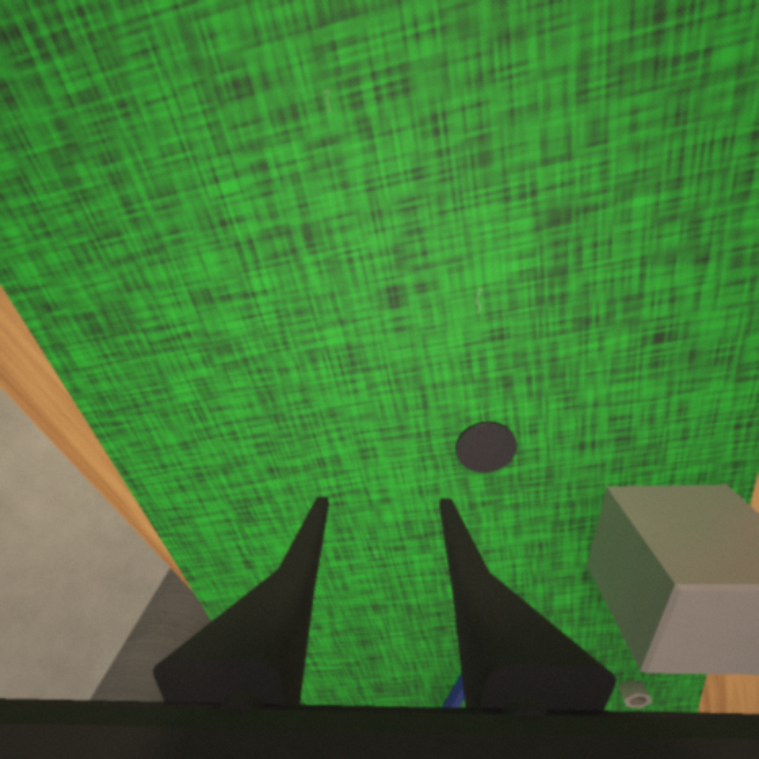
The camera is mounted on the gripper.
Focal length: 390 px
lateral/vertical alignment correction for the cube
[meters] 0.089 meters to the right, then 0.033 meters down.
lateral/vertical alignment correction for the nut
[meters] 0.132 meters to the right, then 0.165 meters down.
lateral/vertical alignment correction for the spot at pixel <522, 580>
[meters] 0.064 meters to the right, then 0.090 meters down.
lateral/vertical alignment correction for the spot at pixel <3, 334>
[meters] 0.135 meters to the left, then 0.026 meters up.
